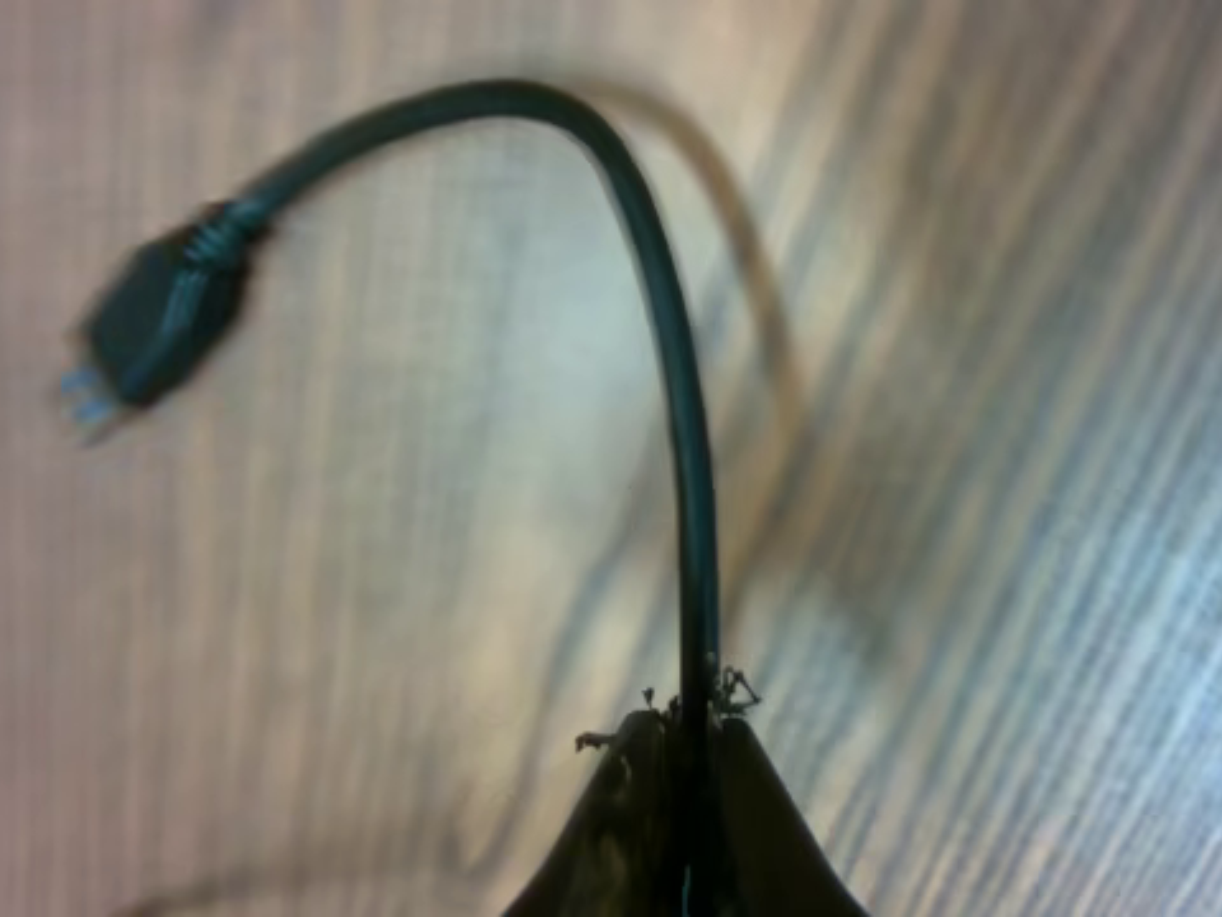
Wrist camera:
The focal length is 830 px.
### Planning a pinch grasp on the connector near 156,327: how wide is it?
1.8 centimetres.

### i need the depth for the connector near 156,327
13.1 centimetres.

